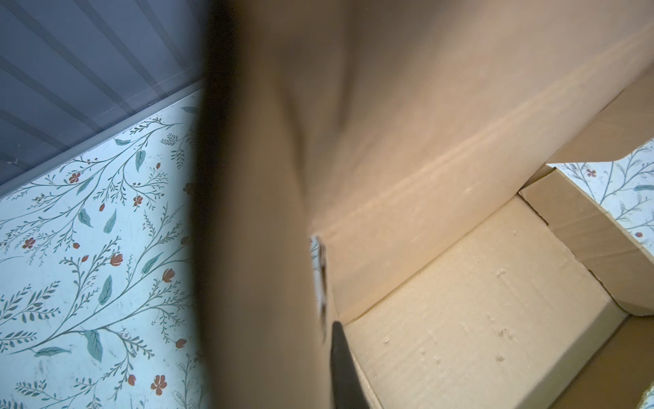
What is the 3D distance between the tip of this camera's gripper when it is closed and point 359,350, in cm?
16.0

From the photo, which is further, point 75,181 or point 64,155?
point 64,155

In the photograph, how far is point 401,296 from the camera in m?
0.244

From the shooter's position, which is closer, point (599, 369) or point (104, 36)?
point (599, 369)

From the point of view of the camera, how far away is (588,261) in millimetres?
249

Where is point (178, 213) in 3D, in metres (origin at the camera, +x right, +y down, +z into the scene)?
(-0.198, 0.010, 0.305)

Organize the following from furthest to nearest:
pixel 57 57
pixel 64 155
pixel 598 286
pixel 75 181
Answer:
pixel 64 155 > pixel 75 181 > pixel 57 57 > pixel 598 286

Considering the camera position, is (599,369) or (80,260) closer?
(599,369)

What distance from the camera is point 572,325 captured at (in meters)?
0.233

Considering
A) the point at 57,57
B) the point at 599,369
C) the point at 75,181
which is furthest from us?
the point at 75,181

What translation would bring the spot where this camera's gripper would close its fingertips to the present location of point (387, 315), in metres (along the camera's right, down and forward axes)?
(0.063, 0.056, 0.144)

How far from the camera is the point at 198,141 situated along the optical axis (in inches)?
13.32

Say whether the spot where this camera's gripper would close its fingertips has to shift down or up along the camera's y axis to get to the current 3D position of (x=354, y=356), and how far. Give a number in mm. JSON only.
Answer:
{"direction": "down", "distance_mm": 88}

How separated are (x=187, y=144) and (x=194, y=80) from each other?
13.7 centimetres

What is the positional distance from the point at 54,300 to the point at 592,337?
1.952ft

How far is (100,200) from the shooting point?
1.033 ft

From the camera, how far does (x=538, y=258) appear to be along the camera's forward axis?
25.6 cm

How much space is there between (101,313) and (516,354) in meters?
0.453

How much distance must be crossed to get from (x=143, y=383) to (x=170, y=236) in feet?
0.490

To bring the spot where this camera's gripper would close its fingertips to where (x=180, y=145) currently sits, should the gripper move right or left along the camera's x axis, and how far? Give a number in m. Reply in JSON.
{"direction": "left", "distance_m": 0.216}

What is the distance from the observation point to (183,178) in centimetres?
32.1

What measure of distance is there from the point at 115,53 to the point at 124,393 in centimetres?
39.7

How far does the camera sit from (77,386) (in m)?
0.245

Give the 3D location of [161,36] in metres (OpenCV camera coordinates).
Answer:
(-0.240, -0.228, 0.332)

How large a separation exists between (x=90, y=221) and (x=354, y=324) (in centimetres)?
36.4

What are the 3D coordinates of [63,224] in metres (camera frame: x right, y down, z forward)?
(-0.353, 0.024, 0.306)

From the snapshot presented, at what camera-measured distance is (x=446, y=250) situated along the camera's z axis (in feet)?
0.852
